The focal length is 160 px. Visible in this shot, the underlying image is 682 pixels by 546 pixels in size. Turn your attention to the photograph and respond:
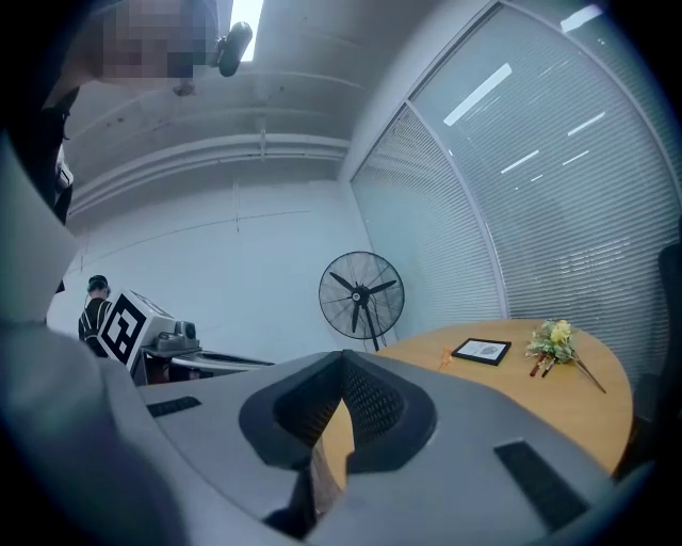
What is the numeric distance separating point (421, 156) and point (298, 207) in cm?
139.1

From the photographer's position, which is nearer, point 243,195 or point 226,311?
point 226,311

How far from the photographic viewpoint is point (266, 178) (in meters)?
1.741

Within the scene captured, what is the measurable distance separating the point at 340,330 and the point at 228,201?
185.2 cm

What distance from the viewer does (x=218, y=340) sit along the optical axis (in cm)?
127.3

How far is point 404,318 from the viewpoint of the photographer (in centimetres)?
148.6

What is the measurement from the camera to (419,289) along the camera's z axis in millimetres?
1267

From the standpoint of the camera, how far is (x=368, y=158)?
145.9 centimetres

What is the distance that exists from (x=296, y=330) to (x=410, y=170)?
1.768 meters

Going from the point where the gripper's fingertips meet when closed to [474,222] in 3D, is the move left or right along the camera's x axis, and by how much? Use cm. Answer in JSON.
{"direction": "right", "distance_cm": 79.4}

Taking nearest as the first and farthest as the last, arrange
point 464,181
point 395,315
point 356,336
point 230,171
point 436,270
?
1. point 464,181
2. point 436,270
3. point 395,315
4. point 356,336
5. point 230,171

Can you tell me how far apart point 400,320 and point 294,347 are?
1099 millimetres

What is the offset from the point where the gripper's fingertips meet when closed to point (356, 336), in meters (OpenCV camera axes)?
(0.141, 0.542, 1.299)

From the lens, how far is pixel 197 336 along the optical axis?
1.207 meters

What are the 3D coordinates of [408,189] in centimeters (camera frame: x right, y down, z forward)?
(53.6, -65.7, 115.6)

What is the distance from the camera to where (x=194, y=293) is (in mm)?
1273

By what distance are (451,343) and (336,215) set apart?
1763 millimetres

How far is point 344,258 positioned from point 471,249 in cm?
97.3

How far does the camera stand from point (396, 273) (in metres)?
1.264

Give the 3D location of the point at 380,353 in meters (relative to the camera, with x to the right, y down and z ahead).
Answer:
(0.211, 0.442, 0.798)

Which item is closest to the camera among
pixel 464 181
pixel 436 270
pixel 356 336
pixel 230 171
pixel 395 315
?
pixel 464 181

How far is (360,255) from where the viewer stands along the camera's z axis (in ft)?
4.529

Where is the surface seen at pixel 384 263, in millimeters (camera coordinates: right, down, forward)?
(352, -61, 1309)

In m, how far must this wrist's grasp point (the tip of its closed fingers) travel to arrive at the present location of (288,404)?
0.054

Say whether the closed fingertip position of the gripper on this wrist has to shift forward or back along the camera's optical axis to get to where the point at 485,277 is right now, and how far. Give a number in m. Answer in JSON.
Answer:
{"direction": "forward", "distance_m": 0.664}

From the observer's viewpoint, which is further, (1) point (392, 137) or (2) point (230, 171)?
(2) point (230, 171)
